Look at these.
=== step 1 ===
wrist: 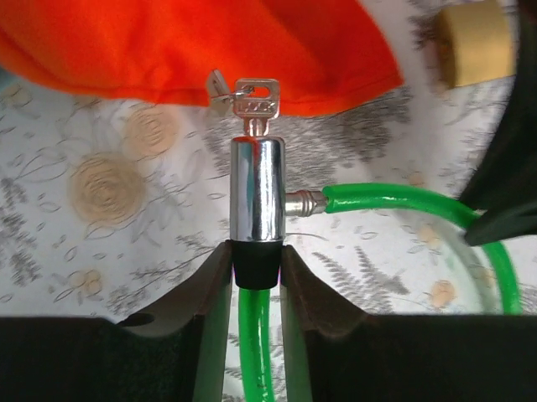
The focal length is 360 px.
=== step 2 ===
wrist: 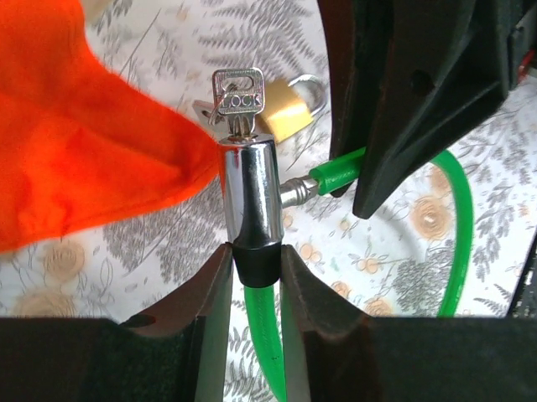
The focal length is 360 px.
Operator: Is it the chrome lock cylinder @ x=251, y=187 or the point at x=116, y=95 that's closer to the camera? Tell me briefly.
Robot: Going with the chrome lock cylinder @ x=251, y=187.
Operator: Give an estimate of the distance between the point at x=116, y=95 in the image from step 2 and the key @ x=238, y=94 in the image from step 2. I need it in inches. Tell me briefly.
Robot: Around 7.4 inches, point to point.
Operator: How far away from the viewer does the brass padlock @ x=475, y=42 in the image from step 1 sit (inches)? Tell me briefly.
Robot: About 8.5 inches from the camera.
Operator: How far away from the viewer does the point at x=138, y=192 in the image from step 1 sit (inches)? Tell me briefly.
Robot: Roughly 7.8 inches.
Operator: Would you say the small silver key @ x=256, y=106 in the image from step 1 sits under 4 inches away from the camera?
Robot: nope
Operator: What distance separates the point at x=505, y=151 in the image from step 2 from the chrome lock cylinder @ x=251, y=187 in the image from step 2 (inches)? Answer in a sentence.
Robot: I'd say 14.0 inches.
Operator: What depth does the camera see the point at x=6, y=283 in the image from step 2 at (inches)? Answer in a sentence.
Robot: It's about 9.5 inches away.
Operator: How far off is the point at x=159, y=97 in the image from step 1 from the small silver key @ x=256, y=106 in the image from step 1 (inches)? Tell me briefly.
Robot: Straight line: 3.5 inches.
